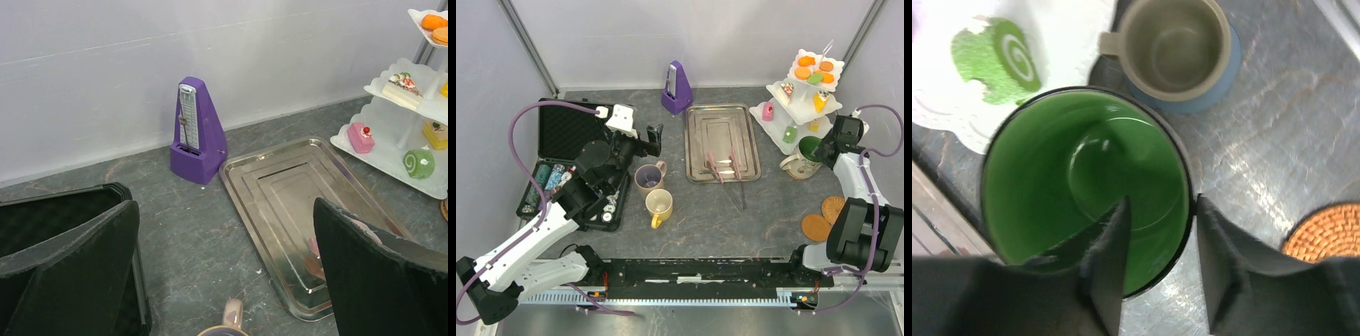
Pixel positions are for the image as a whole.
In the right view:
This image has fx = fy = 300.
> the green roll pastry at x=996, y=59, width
around 0.052 m
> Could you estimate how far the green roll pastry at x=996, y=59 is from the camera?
around 0.202 m
